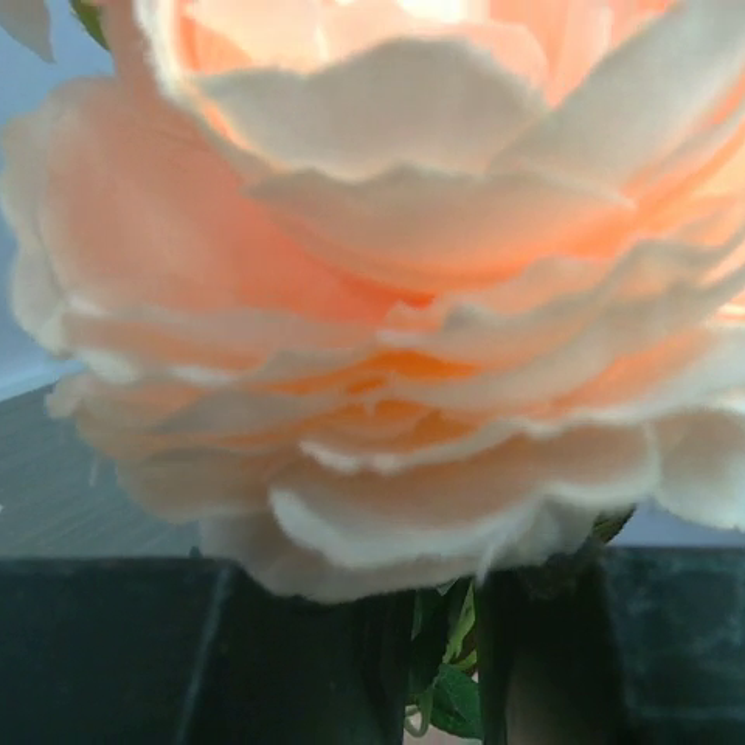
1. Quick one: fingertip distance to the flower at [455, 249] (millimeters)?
78 mm
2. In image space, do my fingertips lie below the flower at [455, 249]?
yes
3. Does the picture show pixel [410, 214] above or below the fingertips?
above
